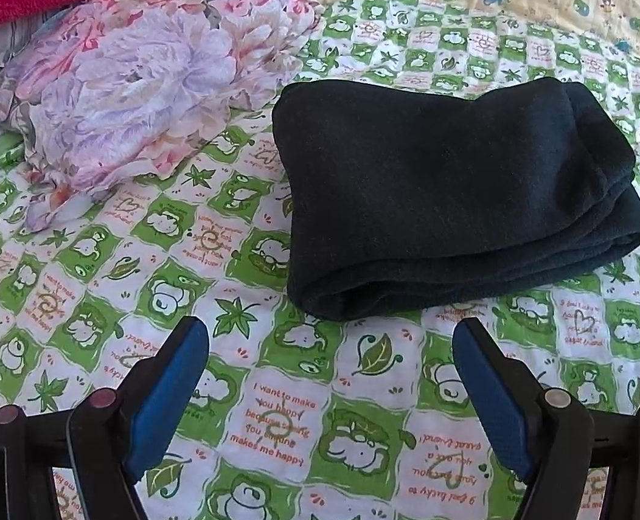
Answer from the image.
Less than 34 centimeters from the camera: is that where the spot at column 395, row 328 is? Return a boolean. True
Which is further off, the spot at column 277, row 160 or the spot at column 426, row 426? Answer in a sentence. Comparing the spot at column 277, row 160 with the spot at column 426, row 426, the object at greater depth is the spot at column 277, row 160.
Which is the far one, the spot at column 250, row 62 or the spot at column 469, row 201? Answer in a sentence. Between the spot at column 469, row 201 and the spot at column 250, row 62, the one that lies farther from the camera is the spot at column 250, row 62.
